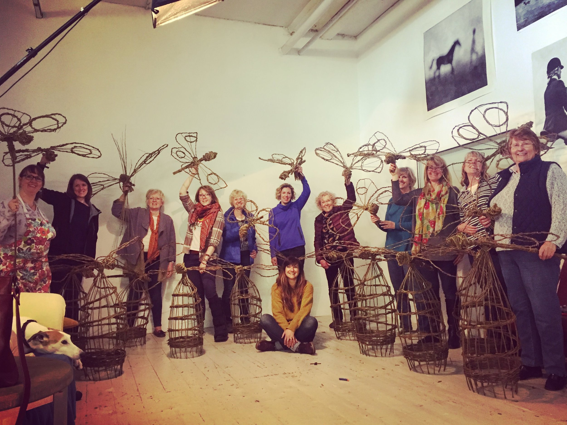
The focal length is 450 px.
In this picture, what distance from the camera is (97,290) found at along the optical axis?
3.71 metres

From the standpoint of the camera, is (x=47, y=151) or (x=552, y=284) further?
(x=47, y=151)

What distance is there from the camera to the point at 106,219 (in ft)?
16.0

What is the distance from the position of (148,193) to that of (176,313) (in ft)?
4.45

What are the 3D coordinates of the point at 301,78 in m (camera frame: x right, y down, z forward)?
(0.24, -1.80, 5.98)

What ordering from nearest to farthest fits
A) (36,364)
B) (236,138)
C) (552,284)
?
(36,364), (552,284), (236,138)

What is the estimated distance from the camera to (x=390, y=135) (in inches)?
216

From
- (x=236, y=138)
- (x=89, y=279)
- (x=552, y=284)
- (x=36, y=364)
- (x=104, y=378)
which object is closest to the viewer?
(x=36, y=364)

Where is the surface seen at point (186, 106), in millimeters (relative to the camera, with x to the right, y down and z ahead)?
(-1168, -1269, 5364)

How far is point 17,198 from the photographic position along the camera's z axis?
329 centimetres

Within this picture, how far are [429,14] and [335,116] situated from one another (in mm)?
1733

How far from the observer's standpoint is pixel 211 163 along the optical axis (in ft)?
17.7

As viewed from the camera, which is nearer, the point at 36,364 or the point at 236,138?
the point at 36,364

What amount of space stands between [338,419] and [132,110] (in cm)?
414

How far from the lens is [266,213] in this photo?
5430 mm

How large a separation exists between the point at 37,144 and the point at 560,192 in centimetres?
472

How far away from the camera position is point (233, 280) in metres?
4.85

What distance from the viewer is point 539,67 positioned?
3564mm

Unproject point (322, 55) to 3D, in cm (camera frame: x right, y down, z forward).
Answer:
(54, -215, 611)

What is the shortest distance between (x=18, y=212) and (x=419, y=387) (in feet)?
9.79

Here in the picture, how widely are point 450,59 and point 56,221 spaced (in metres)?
4.13

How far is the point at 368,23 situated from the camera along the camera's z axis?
19.3ft

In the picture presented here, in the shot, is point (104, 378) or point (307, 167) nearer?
point (104, 378)
